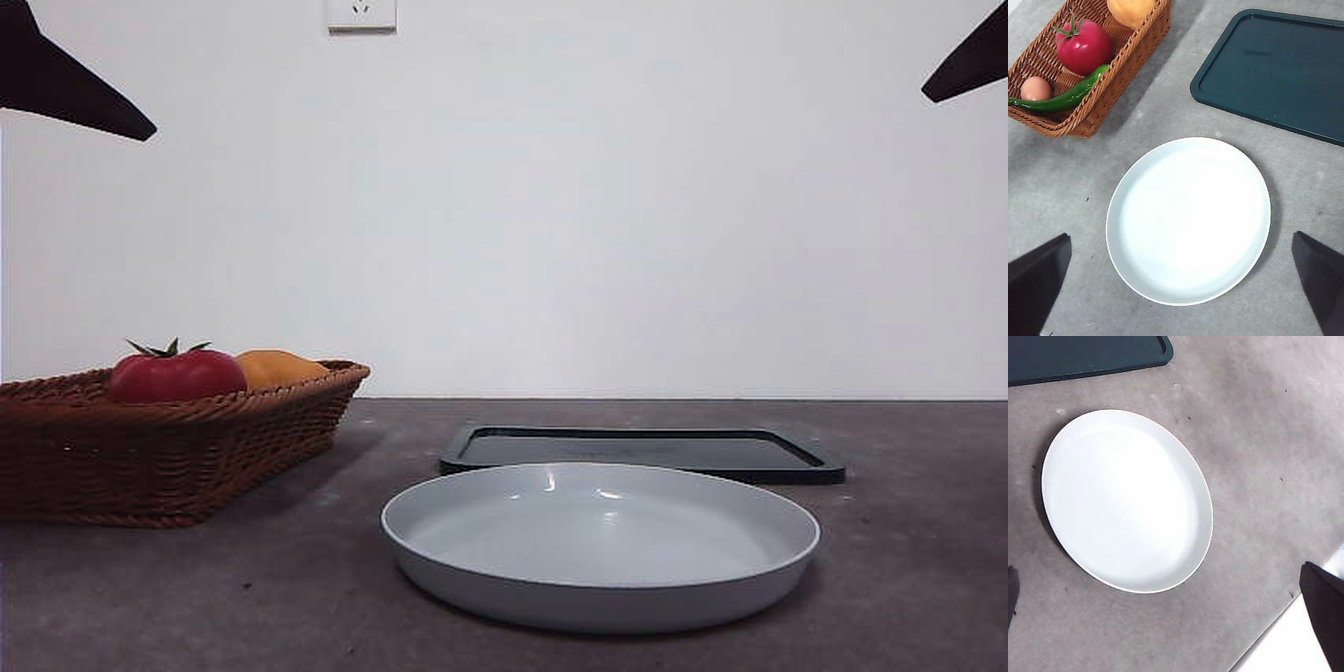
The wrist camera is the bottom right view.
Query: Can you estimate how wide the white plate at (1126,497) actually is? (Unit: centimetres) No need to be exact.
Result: ~19 centimetres
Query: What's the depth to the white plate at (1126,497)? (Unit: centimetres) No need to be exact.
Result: ~38 centimetres
